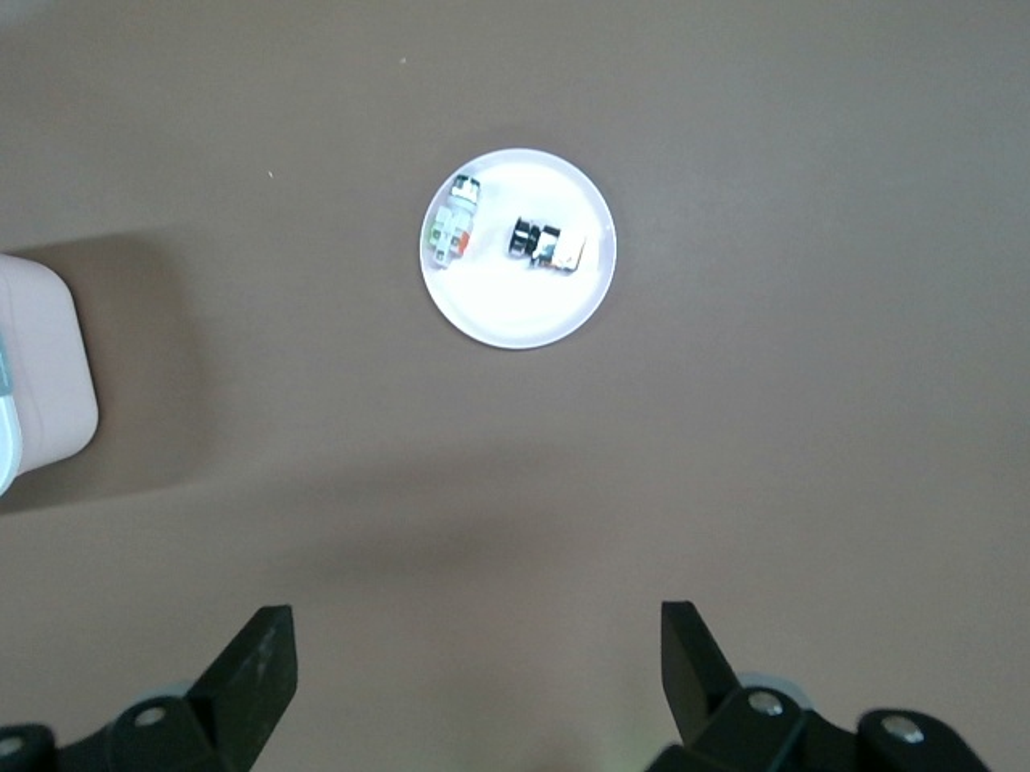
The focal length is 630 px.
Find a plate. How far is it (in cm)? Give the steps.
Location: (506, 301)
Endpoints: (518, 148), (518, 348)
Span in the image = 348 − 148 = 200 px
Physical span ≈ 18.6 cm
Depth = focal length × physical span / span in the image = 630 × 18.6 / 200 = 58.6 cm
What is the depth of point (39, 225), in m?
0.611
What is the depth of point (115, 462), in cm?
63.1
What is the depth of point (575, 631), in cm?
63.3
